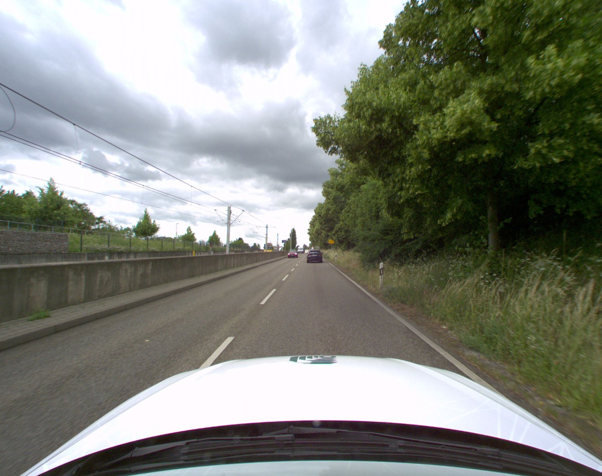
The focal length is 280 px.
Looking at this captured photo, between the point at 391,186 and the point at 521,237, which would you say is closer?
the point at 391,186

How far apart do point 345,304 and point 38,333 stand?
6.46m

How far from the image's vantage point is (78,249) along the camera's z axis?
1881 centimetres

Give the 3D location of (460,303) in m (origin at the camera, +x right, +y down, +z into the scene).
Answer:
(3.38, 1.37, 5.85)

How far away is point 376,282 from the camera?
39.1 feet

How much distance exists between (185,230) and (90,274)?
50.2 meters

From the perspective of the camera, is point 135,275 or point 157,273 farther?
point 157,273

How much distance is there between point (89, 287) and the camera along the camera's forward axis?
7.55 metres

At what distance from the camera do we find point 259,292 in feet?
34.0

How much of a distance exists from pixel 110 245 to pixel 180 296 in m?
17.9

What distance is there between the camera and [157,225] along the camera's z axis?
4129 cm

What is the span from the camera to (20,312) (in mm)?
5810

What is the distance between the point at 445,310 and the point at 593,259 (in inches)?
131

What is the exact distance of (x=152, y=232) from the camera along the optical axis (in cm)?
4091

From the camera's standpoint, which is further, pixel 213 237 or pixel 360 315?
pixel 213 237

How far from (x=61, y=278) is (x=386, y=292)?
840 cm

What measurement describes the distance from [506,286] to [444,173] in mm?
3486

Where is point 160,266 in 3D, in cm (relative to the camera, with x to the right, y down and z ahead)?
(-541, 111, 1110)

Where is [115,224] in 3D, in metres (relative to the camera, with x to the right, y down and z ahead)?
(-43.04, -2.97, 67.47)

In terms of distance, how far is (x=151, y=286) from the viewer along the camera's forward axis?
34.3 feet

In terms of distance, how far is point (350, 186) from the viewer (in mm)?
21605

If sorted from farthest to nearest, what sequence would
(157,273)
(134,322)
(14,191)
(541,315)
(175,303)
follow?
(14,191), (157,273), (175,303), (134,322), (541,315)

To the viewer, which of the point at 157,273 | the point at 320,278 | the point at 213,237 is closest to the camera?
the point at 157,273
